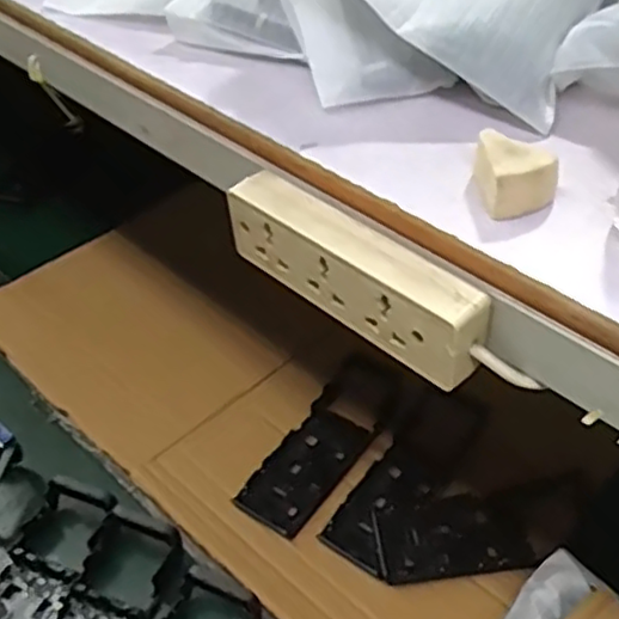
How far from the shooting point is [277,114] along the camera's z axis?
47.5 centimetres

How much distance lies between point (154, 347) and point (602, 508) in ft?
1.959

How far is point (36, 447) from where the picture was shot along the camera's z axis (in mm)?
877

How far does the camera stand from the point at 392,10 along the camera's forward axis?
17.47 inches

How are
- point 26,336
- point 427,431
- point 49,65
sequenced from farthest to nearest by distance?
point 26,336 → point 427,431 → point 49,65

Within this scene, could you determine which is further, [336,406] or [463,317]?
[336,406]

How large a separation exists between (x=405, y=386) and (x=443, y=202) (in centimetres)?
48.2

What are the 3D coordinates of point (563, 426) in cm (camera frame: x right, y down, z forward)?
(26.8, 12.3, 78.4)

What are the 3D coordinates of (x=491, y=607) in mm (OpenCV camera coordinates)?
(171, 277, 706)

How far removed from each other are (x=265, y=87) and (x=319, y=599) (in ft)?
1.540

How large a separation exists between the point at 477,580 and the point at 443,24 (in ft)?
1.692

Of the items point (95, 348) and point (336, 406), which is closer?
point (336, 406)

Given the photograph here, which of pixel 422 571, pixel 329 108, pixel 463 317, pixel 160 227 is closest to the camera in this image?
pixel 463 317

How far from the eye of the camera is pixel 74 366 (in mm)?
994

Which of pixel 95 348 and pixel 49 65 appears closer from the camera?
pixel 49 65

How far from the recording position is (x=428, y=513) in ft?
2.531

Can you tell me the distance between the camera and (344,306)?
42.4cm

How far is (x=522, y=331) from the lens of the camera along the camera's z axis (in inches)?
14.95

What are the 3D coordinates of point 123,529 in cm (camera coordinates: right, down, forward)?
(-18.2, 21.8, 78.9)

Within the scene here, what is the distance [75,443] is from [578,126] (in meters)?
0.659

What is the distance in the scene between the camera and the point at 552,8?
45.3 cm

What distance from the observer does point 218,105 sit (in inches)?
19.35

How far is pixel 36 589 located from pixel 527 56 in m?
0.650
